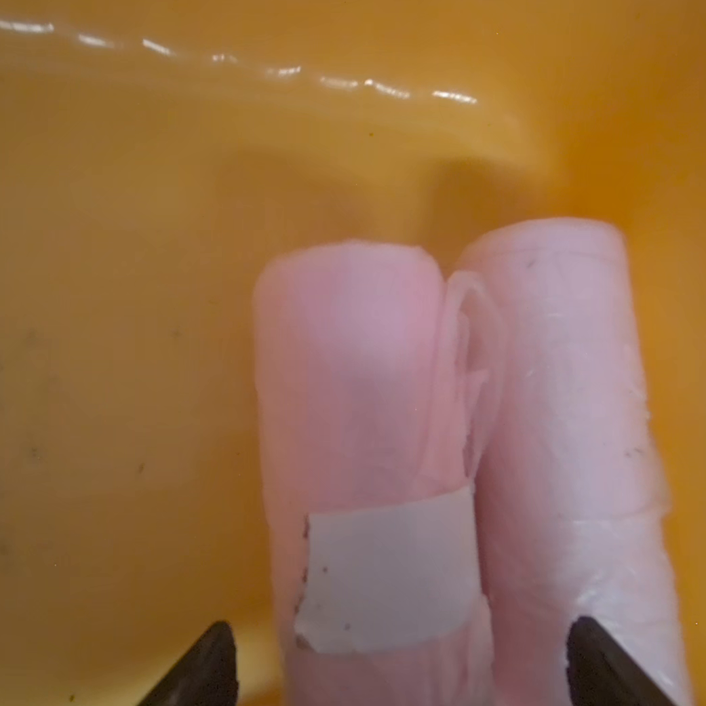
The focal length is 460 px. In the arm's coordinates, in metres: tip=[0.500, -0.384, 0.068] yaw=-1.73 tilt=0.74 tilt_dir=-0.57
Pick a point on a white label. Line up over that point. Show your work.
White label: pixel (390, 572)
Spot straight below the gripper: (398, 648)
Error right in the picture ≈ -0.006 m
Error up in the picture ≈ 0.016 m
Picture right, in the arm's axes = (cos(yaw), sin(yaw)) = (cos(-1.73), sin(-1.73)) = (-0.159, -0.987)
Picture up, in the arm's axes = (-sin(yaw), cos(yaw)) = (0.987, -0.159)
Move = error right × picture right + error up × picture up = -0.006 × (-0.159, -0.987) + 0.016 × (0.987, -0.159) = (0.017, 0.003) m
Goal = tip + move = (0.500, -0.384) + (0.017, 0.003) = (0.517, -0.381) m
Distance to move = √(0.017² + 0.003²) = 0.017 m
Lined up to begin with (within 0.02 m)? 0.017 < 0.02, so yes
